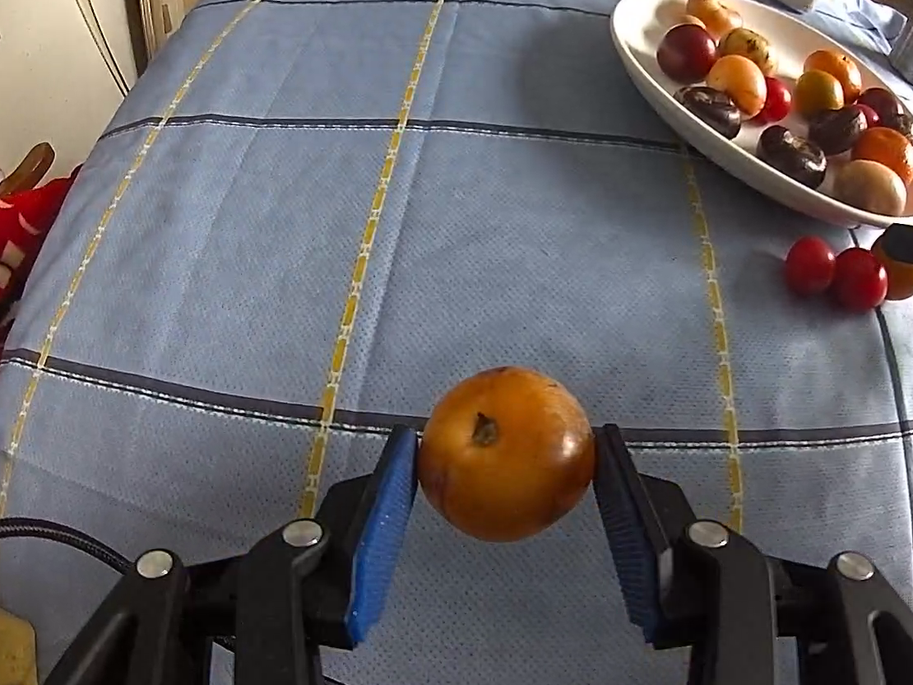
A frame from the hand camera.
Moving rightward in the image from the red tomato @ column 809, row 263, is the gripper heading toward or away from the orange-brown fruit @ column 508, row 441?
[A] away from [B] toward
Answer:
[A] away from
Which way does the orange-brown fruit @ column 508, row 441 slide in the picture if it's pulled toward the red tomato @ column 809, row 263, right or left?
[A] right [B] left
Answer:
[A] right
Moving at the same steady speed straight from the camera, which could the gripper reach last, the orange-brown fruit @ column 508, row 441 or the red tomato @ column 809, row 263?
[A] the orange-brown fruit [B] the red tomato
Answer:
[B] the red tomato
